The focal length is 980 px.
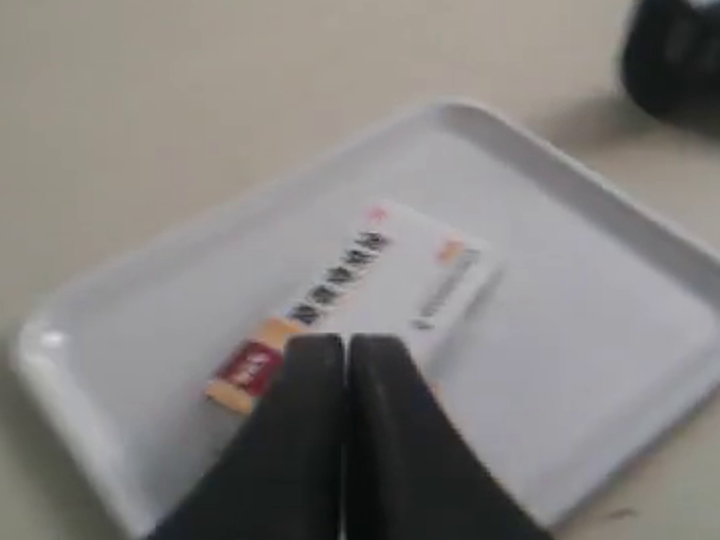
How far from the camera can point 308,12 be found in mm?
594

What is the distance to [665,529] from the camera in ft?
1.133

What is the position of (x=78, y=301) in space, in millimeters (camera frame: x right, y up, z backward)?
(-121, -13, -426)

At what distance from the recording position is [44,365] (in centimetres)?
40.0

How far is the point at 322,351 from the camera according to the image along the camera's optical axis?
111 millimetres

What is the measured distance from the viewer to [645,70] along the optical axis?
484 mm

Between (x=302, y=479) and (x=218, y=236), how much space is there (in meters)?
0.374

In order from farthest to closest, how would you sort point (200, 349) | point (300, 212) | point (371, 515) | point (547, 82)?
1. point (547, 82)
2. point (300, 212)
3. point (200, 349)
4. point (371, 515)

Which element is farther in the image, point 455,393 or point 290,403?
point 455,393

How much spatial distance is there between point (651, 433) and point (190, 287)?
19.6 centimetres

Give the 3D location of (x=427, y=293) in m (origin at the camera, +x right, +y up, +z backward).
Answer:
(0.026, -0.009, -0.376)

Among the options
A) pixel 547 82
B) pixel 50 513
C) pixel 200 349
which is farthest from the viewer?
pixel 547 82

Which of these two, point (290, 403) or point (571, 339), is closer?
point (290, 403)

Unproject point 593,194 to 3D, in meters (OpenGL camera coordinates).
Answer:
(0.109, 0.036, -0.461)

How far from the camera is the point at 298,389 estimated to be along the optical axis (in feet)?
0.333

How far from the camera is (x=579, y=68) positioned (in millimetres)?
540

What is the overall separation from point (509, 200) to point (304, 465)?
0.386 m

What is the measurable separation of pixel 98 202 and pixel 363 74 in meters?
0.166

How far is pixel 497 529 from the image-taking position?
80 millimetres

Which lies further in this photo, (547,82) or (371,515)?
(547,82)

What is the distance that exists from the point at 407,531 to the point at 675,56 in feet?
1.436

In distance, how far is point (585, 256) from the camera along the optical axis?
0.435 metres

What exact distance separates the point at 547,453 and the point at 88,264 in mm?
217
